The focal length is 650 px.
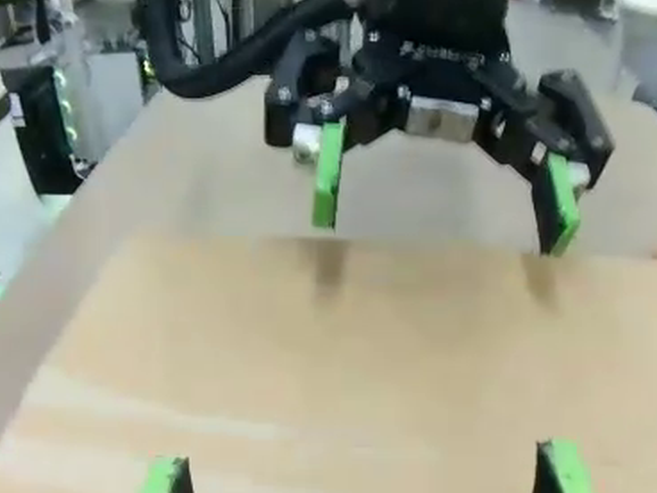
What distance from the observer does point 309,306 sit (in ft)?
0.861

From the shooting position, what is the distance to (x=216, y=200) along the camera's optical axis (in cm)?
52.4

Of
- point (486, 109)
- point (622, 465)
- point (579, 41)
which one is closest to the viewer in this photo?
point (622, 465)

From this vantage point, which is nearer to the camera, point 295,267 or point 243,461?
point 243,461

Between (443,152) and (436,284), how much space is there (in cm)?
34.0

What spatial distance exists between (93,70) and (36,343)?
6.227ft

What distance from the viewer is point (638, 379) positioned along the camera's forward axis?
22.3 centimetres

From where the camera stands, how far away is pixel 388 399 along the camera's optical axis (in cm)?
21.9

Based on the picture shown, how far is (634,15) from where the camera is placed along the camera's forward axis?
124.5 cm

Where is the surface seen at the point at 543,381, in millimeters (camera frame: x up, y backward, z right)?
(-49, -224, 79)

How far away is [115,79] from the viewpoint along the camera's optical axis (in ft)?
6.821

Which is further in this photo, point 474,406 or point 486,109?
point 486,109

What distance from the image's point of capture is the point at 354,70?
0.932ft

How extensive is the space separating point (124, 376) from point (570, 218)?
0.178 meters

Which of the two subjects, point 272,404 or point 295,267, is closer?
point 272,404

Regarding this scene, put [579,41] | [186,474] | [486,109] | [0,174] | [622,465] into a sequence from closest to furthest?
[186,474]
[622,465]
[486,109]
[0,174]
[579,41]

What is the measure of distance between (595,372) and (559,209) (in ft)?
0.208

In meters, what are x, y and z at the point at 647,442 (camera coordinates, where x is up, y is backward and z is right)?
(-0.067, -0.198, 0.110)

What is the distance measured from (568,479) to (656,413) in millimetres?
102

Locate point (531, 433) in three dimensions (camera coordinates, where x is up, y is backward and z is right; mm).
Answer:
(-63, -205, 68)

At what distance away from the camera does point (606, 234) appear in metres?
0.483

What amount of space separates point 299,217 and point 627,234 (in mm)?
264

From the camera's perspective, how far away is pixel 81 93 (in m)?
2.085
